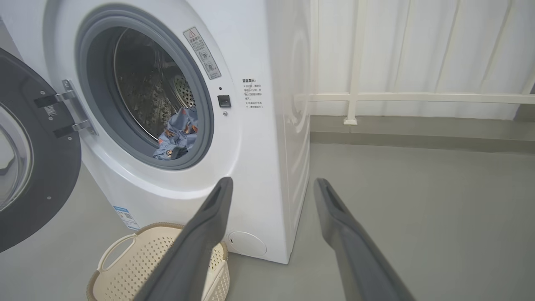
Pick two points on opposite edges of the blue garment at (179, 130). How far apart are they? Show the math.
Real size: about 15.6 cm
Endpoints: (167, 159), (190, 108)
Size in pixels = sqrt((190 - 167)^2 + (159 - 108)^2) = 56 px
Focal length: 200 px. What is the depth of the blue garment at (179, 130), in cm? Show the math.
Depth = focal length * real size / size in pixels = 200 * 15.6 / 56 = 55.7 cm
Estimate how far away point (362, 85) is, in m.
1.171
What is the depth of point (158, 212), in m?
0.625
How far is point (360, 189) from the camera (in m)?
0.855
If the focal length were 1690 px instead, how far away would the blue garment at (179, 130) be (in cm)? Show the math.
Depth = focal length * real size / size in pixels = 1690 * 15.6 / 56 = 470.8 cm
